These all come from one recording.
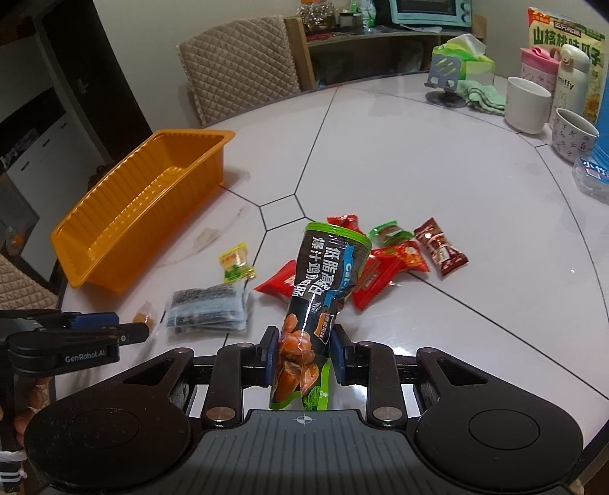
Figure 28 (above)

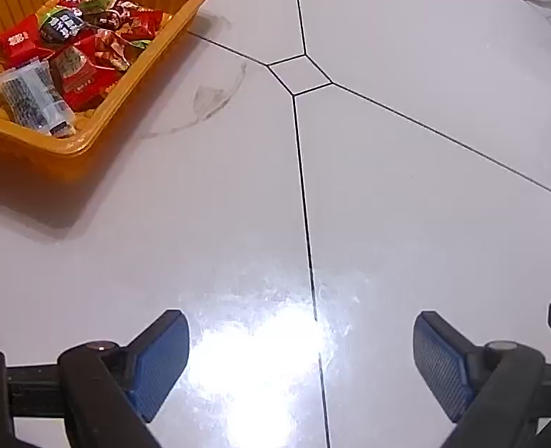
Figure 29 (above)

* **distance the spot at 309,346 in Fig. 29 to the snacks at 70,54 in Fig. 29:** 29.6 centimetres
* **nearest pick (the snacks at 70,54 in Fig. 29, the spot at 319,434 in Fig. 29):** the spot at 319,434 in Fig. 29
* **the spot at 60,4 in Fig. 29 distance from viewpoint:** 46.3 centimetres
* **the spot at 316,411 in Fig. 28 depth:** 5.9 centimetres
